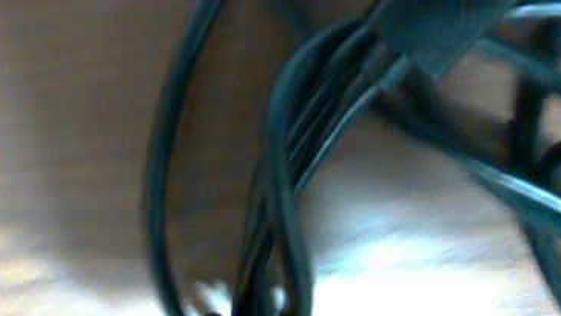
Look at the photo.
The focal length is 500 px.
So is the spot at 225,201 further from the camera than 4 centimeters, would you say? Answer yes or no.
yes

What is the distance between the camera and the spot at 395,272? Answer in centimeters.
approximately 10.6 centimeters

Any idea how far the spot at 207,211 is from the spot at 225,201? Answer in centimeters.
approximately 0.5 centimeters

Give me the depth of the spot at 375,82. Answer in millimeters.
approximately 92 millimeters

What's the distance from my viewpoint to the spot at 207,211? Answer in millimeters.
approximately 102 millimeters

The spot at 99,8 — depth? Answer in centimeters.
approximately 9.2 centimeters

